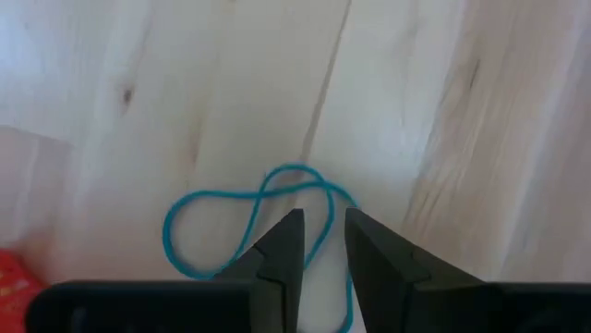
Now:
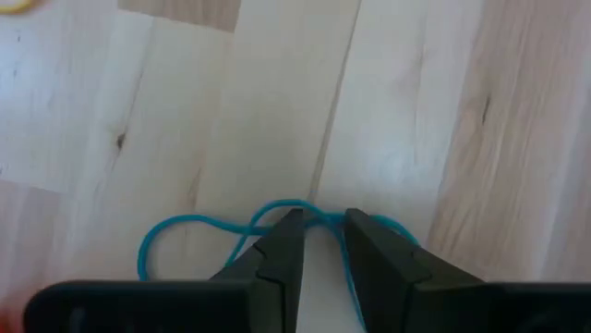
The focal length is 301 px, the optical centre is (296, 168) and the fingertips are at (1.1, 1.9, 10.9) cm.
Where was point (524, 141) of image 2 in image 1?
[507, 108]
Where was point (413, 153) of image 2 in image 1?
[401, 121]
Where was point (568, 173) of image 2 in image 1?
[544, 142]
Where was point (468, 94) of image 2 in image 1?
[457, 63]
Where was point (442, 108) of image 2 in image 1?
[432, 77]
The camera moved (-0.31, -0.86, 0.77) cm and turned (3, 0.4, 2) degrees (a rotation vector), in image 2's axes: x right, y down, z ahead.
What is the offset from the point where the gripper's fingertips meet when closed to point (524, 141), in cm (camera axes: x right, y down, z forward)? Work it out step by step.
In image 1: (507, 108)
Lens distortion: small
Without the rotation = (507, 108) rotated by (-3, -0.4, -2) degrees = (500, 117)
Shift in x = 500 − 524 = -24 px
Pixels from centre = 500 − 296 = 204 px
Depth = (focal length × move right − pixels from centre × move ahead) ÷ shift = (301 × (-0.31) − 204 × 0.77) ÷ (-24) = (-93.31 − 157.08) ÷ (-24) = -250.39 ÷ (-24) = 10.4 cm
Right of the camera = (x − centre x) × depth ÷ focal length = (524 − 296) × 10.4 ÷ 301 = 7.9 cm
Down from the camera = (y − centre y) × depth ÷ focal length = (141 − 168) × 10.4 ÷ 301 = -0.9 cm
From the fingertips = (right, down, depth) − fingertips = (7.9, -0.9, 10.4) − (1.1, 1.9, 10.9) = (6.8, -2.8, -0.5) cm
Between the fingers? no
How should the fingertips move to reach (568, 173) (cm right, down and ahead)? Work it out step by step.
In image 1: (544, 142)
Lens distortion: small
Without the rotation = (544, 142) rotated by (-3, -0.4, -2) degrees = (539, 149)
Shift in x = 539 − 568 = -29 px
Pixels from centre = 539 − 296 = 243 px
Depth = (focal length × move right − pixels from centre × move ahead) ÷ shift = (301 × (-0.31) − 243 × 0.77) ÷ (-29) = (-93.31 − 187.11) ÷ (-29) = -280.42 ÷ (-29) = 9.7 cm
Right of the camera ≈ 8.9 cm
Down from the camera ≈ 0.2 cm
From the fingertips = (right, down, depth) − fingertips = (8.9, 0.2, 9.7) − (1.1, 1.9, 10.9) = (7.8, -1.7, -1.2) cm
Between the fingers? no
